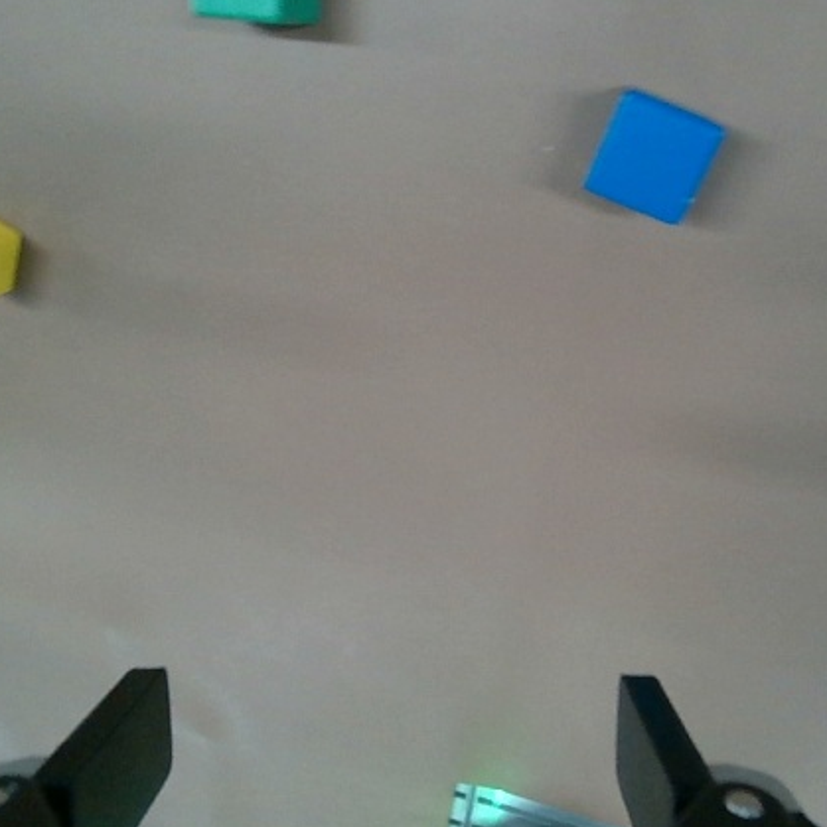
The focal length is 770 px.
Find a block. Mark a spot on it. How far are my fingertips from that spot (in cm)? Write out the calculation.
Where the fingertips would meet: at (402, 691), depth ≈ 16.4 cm
Block: at (656, 152), depth ≈ 36.1 cm
Forward = object depth - fingertip depth = 36.1 - 16.4 = 19.7 cm
Right of the fingertips ≈ 10.7 cm
Down from the fingertips ≈ -18.3 cm
Straight-line distance = √(forward² + right² + down²) = √(19.7² + 10.7² + (-18.3)²) = 28.9 cm
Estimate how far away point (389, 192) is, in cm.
45.0
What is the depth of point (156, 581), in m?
0.647
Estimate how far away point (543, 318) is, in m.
0.459
